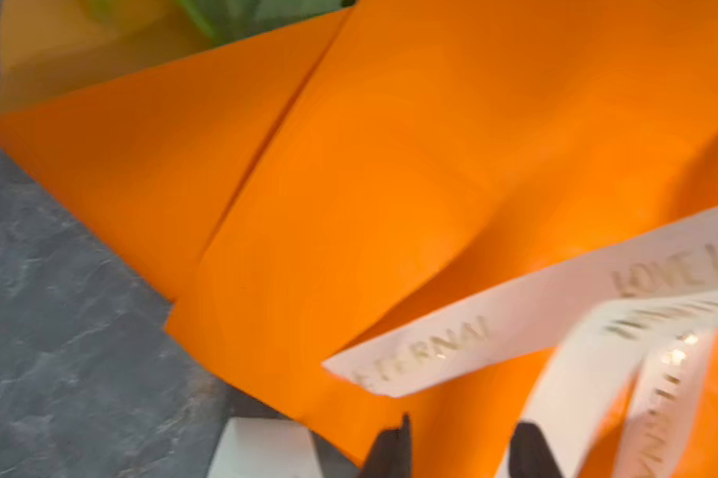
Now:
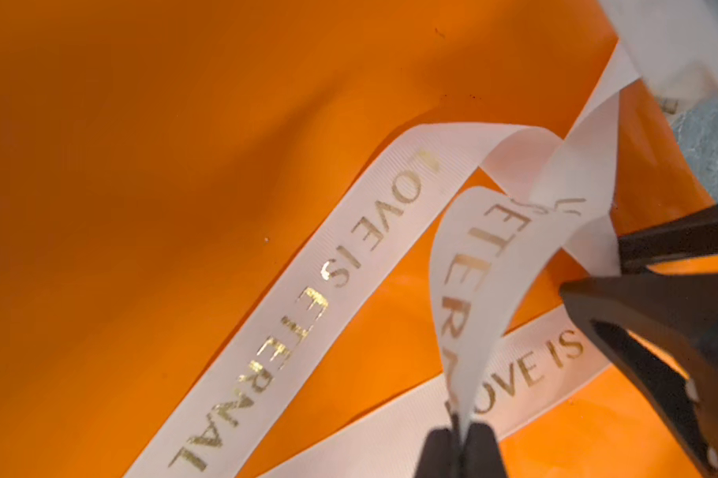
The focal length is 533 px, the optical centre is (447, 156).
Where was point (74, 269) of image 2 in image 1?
[384, 184]
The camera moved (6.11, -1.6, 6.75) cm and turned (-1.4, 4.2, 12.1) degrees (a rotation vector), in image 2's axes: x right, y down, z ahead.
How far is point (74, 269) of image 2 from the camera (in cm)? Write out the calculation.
Same point in image 1: (384, 184)
Lens distortion: small, but non-square pixels can throw off triangulation
Estimated depth ≈ 14.1 cm
